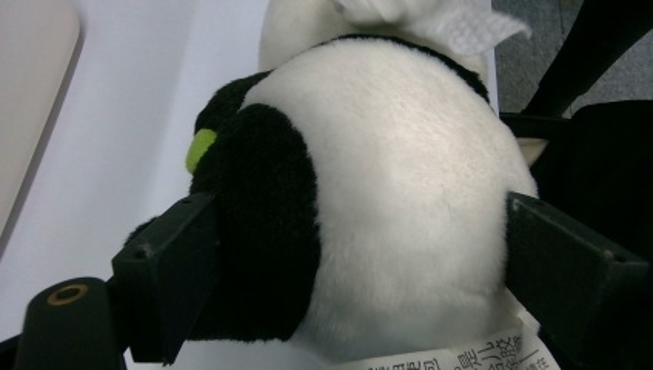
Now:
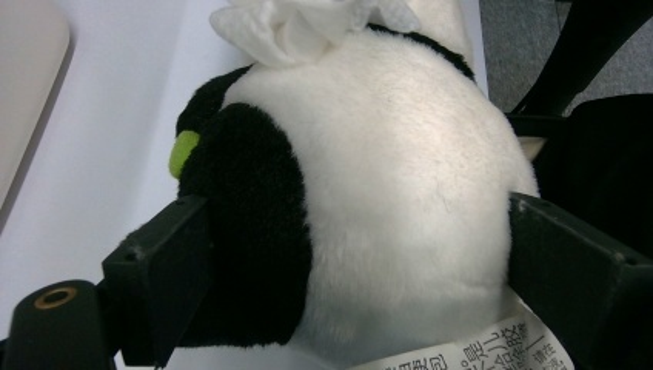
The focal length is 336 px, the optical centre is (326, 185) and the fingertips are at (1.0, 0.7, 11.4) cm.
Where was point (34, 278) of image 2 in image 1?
[43, 276]
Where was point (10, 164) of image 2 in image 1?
[20, 164]
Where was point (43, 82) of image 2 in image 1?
[54, 80]
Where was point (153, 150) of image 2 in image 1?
[165, 147]
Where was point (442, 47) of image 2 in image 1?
[458, 65]
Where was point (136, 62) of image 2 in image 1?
[147, 57]
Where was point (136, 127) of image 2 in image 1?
[148, 123]
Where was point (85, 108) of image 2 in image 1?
[96, 106]
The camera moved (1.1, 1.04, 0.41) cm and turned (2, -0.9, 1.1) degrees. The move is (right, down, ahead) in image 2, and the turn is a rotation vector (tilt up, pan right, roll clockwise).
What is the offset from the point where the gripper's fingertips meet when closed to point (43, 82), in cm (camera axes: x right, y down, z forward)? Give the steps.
In image 1: (54, 80)
Lens distortion: small
Corrected for the turn = (54, 80) rotated by (-2, 0.9, -1.1) degrees = (63, 99)
Disparity in x = 63 − 43 = 20 px
Pixels from centre = 63 − 326 = -263 px
Depth = (focal length × move right − pixels from centre × move ahead) / disparity = (336 × 1.1 − (-263) × 0.41) / 20 = (369.6 − (-107.83)) / 20 = 477.43 / 20 = 23.9 cm
Right of the camera ≈ -20.4 cm
Down from the camera ≈ -7.4 cm
Offset = (right, down, depth) − fingertips = (-20.4, -7.4, 23.9) − (1.0, 0.7, 11.4) = (-21.4, -8.1, 12.5) cm
Between the fingers? no
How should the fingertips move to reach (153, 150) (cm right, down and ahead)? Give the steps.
In image 1: (165, 147)
Lens distortion: small
Corrected for the turn = (165, 147) rotated by (-2, 0.9, -1.1) degrees = (171, 162)
Disparity in x = 171 − 153 = 18 px
Pixels from centre = 171 − 326 = -155 px
Depth = (focal length × move right − pixels from centre × move ahead) / disparity = (336 × 1.1 − (-155) × 0.41) / 18 = (369.6 − (-63.55)) / 18 = 433.15 / 18 = 24.1 cm
Right of the camera ≈ -12.6 cm
Down from the camera ≈ -2.5 cm
Offset = (right, down, depth) − fingertips = (-12.6, -2.5, 24.1) − (1.0, 0.7, 11.4) = (-13.6, -3.2, 12.7) cm
Between the fingers? no
